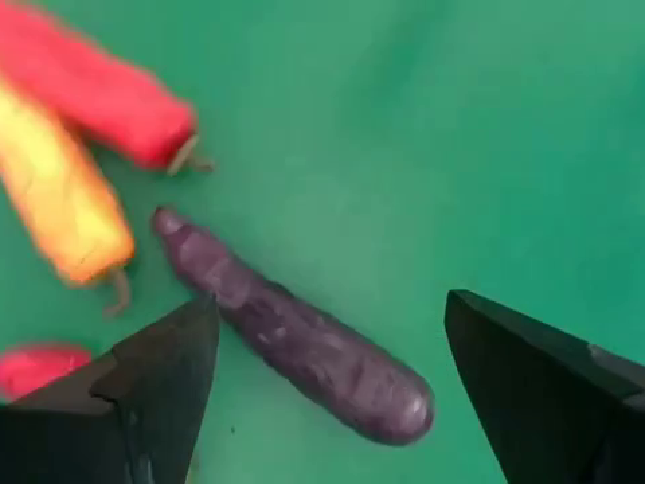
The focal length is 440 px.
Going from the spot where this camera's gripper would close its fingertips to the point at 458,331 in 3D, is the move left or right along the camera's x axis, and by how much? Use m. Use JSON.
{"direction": "right", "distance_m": 0.030}

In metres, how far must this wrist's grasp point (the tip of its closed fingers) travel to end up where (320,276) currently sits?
0.13

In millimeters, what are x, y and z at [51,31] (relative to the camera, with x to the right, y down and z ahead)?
(-133, -104, 201)

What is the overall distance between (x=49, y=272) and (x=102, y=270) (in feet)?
0.13

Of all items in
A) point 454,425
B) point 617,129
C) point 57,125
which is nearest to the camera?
point 57,125

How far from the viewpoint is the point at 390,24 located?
27.2cm

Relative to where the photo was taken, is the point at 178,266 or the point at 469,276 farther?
the point at 469,276

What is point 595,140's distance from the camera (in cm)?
29.5

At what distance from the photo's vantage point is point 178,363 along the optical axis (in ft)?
0.27

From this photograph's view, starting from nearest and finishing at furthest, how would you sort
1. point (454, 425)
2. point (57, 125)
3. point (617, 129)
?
point (57, 125)
point (454, 425)
point (617, 129)

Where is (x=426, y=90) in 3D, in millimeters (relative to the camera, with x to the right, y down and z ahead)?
(63, -92, 272)

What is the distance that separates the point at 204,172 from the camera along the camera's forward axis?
23.3 centimetres

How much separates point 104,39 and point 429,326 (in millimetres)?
240

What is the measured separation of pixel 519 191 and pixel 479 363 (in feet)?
0.70

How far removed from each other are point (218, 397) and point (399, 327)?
10.5 cm

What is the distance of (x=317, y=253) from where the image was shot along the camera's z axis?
0.793ft

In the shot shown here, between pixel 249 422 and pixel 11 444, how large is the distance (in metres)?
0.19

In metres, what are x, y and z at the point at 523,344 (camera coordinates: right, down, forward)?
(0.033, 0.017, 0.076)

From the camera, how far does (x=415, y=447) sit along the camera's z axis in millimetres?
241

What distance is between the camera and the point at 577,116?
0.29 m

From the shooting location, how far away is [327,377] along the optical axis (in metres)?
0.20

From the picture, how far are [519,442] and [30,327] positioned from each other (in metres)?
0.22

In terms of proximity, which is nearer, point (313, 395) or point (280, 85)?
point (313, 395)

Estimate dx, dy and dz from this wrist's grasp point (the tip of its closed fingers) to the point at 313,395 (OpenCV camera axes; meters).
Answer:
(-0.005, 0.054, 0.097)

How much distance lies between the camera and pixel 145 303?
0.710 ft

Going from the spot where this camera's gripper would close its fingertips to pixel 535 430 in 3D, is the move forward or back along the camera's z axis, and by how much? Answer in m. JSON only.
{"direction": "back", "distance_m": 0.036}

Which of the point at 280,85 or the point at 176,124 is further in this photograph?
the point at 280,85
